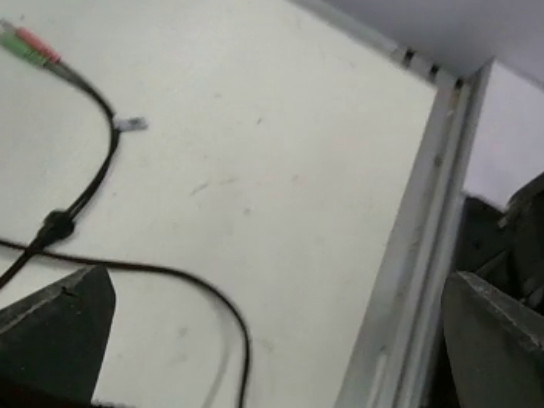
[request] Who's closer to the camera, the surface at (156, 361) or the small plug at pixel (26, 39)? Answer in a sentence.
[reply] Between the surface at (156, 361) and the small plug at pixel (26, 39), the one closer to the camera is the surface at (156, 361).
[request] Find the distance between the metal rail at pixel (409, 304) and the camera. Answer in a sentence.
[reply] The distance between the lens and the metal rail at pixel (409, 304) is 443 mm.
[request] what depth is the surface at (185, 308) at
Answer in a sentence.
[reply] The distance between the lens and the surface at (185, 308) is 376 mm.
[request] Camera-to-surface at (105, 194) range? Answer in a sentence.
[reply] The distance from the camera to the surface at (105, 194) is 396 mm.
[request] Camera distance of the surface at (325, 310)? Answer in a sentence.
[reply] The surface at (325, 310) lies at roughly 411 mm from the camera.
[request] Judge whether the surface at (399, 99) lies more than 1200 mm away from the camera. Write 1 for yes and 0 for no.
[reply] 0
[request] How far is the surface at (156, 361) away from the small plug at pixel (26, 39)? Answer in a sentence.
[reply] Measured in 3D, the distance from the surface at (156, 361) to the small plug at pixel (26, 39) is 241 mm.
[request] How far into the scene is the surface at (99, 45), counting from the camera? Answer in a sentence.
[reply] In camera coordinates, the surface at (99, 45) has a depth of 455 mm.
